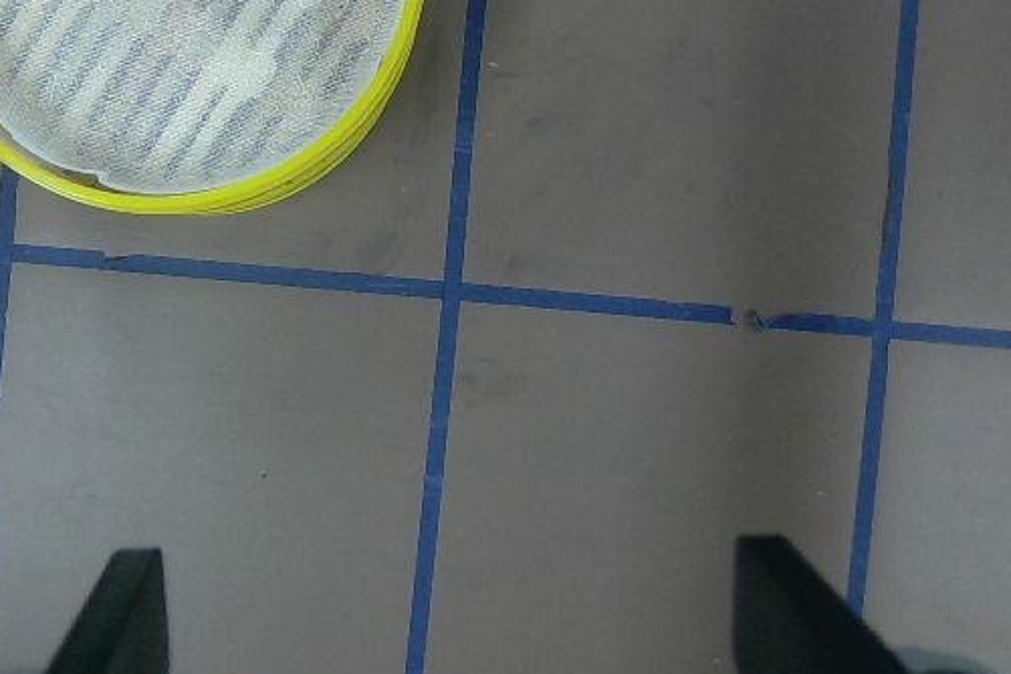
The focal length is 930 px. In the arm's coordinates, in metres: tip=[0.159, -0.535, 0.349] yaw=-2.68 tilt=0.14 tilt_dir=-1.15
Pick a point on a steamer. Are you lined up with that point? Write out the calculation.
Steamer: at (130, 79)
Where the gripper would land: (396, 358)
Error right in the image ≈ -0.120 m
Error up in the image ≈ 0.137 m
Image right, in the arm's axes = (cos(yaw), sin(yaw)) = (cos(-2.68), sin(-2.68)) = (-0.895, -0.445)
Image up, in the arm's axes = (-sin(yaw), cos(yaw)) = (0.445, -0.895)
Move = error right × image right + error up × image up = -0.120 × (-0.895, -0.445) + 0.137 × (0.445, -0.895) = (0.168, -0.069) m
Target = tip + move = (0.159, -0.535) + (0.168, -0.069) = (0.327, -0.604) m
Distance to move = √(0.168² + (-0.069)²) = 0.182 m
Lined up (within 0.02 m)? 0.182 ≥ 0.02, so no
